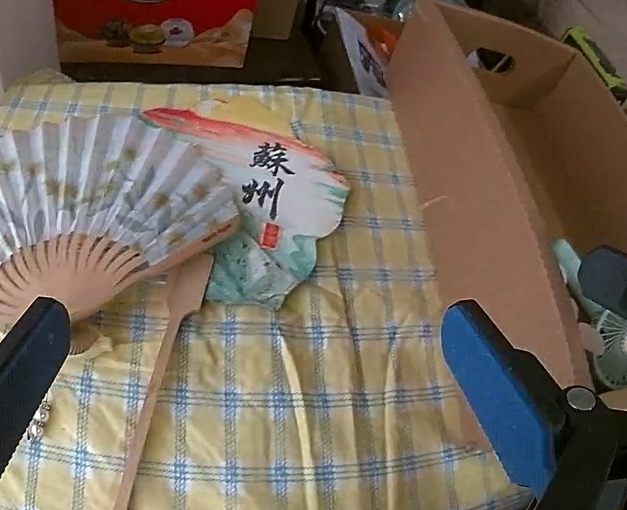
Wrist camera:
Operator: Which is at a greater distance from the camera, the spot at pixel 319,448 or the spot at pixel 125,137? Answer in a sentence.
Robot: My answer is the spot at pixel 125,137.
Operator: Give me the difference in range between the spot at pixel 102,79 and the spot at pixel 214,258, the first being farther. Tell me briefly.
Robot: Estimated 0.292 m.
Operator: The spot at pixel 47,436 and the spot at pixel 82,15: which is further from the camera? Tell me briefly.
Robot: Looks like the spot at pixel 82,15.
